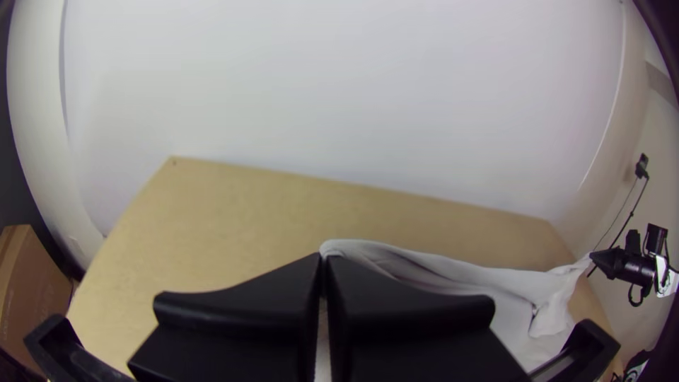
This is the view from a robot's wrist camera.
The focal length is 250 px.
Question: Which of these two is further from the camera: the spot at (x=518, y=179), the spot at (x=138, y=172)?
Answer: the spot at (x=518, y=179)

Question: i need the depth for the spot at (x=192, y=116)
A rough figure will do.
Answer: 41 centimetres

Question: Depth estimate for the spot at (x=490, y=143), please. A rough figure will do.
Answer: 49 centimetres

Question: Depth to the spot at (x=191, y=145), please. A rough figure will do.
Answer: 44 centimetres

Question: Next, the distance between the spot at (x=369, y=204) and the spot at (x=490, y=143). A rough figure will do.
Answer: 35 centimetres

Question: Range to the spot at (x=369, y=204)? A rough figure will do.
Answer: 46 centimetres

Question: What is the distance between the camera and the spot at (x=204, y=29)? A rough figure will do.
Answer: 31 centimetres

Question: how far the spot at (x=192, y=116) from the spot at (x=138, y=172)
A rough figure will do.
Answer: 22 centimetres

